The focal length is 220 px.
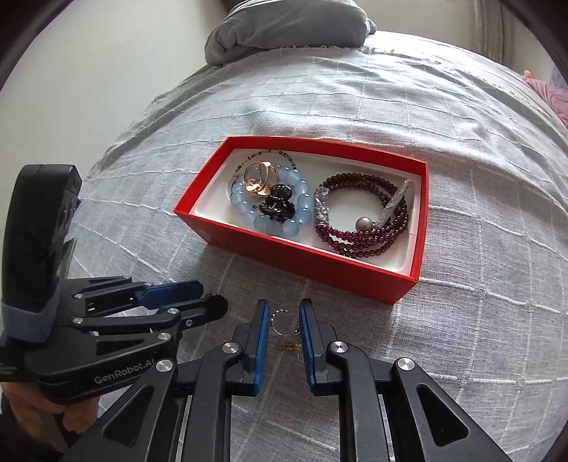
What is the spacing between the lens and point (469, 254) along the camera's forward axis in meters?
0.135

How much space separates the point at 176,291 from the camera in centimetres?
16.0

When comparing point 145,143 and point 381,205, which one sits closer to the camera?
point 381,205

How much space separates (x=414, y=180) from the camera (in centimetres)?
13.3

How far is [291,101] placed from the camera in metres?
0.299

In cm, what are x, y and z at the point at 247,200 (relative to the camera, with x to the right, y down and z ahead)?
(-2.8, -3.8, 16.2)

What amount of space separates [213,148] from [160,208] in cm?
11.9

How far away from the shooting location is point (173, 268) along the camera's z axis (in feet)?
0.675

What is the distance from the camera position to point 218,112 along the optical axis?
13.70 inches

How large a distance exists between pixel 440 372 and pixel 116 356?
0.624ft

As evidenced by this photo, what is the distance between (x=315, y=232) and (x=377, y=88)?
31.0 centimetres

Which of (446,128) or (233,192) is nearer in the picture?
(233,192)

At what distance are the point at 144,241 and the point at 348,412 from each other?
0.926 feet

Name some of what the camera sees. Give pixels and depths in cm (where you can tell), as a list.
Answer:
- small beaded ring (284, 321)
- folded grey blanket (284, 32)
- gold ring (257, 179)
- dark red bead bracelet (365, 234)
- red box (284, 252): 13.3 cm
- black clip (277, 204): 14.2 cm

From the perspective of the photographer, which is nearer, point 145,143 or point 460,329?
point 460,329

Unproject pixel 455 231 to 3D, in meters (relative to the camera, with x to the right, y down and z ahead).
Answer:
(0.147, -0.016, 0.147)

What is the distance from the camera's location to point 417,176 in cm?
13.3

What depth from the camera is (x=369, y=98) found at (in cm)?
25.8
